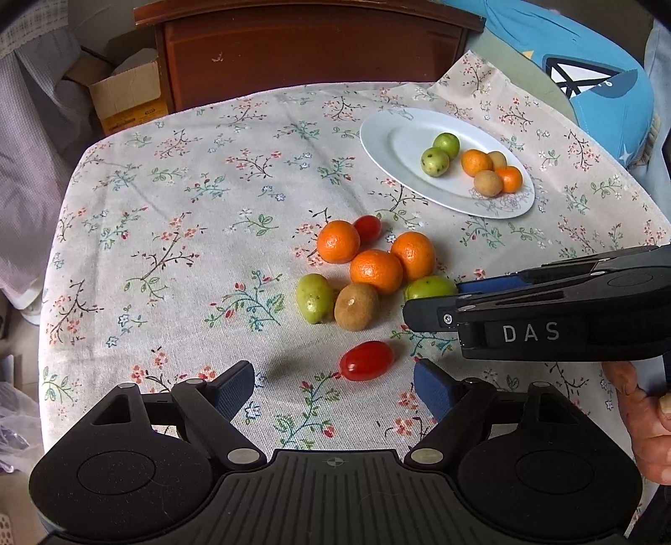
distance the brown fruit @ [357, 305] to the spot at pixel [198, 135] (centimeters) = 27.9
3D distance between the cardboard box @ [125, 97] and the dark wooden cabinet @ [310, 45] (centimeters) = 31.1
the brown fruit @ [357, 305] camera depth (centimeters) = 17.6
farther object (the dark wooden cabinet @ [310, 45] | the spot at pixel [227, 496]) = dark wooden cabinet @ [310, 45]
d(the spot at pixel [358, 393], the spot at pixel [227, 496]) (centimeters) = 12.7
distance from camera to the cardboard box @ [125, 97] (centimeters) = 35.0
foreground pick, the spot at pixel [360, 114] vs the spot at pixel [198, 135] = spot at pixel [198, 135]
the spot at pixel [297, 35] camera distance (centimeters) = 30.1
